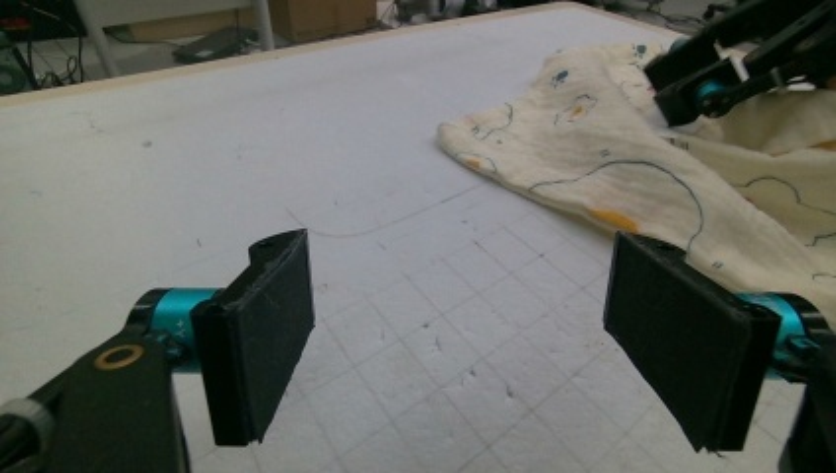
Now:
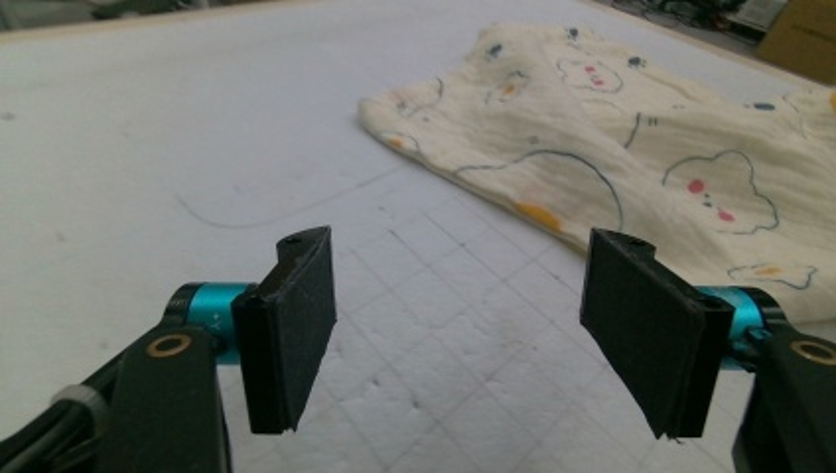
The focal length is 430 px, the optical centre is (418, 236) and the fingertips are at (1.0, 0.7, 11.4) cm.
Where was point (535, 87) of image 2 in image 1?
[603, 107]
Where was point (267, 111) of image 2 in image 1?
[355, 136]
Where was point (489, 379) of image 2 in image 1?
[576, 375]
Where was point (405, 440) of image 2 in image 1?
[503, 423]
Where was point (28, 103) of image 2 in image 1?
[160, 133]
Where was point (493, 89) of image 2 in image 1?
[562, 112]
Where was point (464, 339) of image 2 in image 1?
[550, 339]
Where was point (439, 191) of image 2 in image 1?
[516, 206]
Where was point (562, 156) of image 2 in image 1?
[635, 164]
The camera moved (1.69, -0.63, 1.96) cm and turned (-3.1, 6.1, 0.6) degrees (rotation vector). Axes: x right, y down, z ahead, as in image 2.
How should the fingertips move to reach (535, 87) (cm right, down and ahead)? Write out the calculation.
Match in image 1: (603, 107)
Lens distortion: small, but the parallax is too slight for a reliable depth
Depth ≈ 25.0 cm
Right of the camera = (x - centre x) * depth / focal length = (535 - 418) * 25.0 / 430 = 6.8 cm
Down from the camera = (y - centre y) * depth / focal length = (87 - 236) * 25.0 / 430 = -8.7 cm
From the fingertips = (right, down, depth) - fingertips = (6.8, -8.7, 25.0) - (1.0, 0.7, 11.4) = (5.8, -9.4, 13.6) cm
Between the fingers? no
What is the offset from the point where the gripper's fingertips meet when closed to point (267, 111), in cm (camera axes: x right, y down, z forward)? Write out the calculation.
Match in image 1: (355, 136)
Lens distortion: small
With the camera's turn undone = (355, 136) rotated by (3.1, -6.1, -0.6) degrees = (305, 110)
Shift in x = 305 - 267 = 38 px
Pixels from centre = 305 - 418 = -113 px
Depth = (focal length * move right - pixels from centre * move ahead) / shift = (430 * 1.69 - (-113) * 1.96) / 38 = (726.7 - (-221.48)) / 38 = 948.18 / 38 = 25.0 cm
Right of the camera = (x - centre x) * depth / focal length = (267 - 418) * 25.0 / 430 = -8.8 cm
Down from the camera = (y - centre y) * depth / focal length = (111 - 236) * 25.0 / 430 = -7.3 cm
From the fingertips = (right, down, depth) - fingertips = (-8.8, -7.3, 25.0) - (1.0, 0.7, 11.4) = (-9.8, -8.0, 13.6) cm
Between the fingers? no
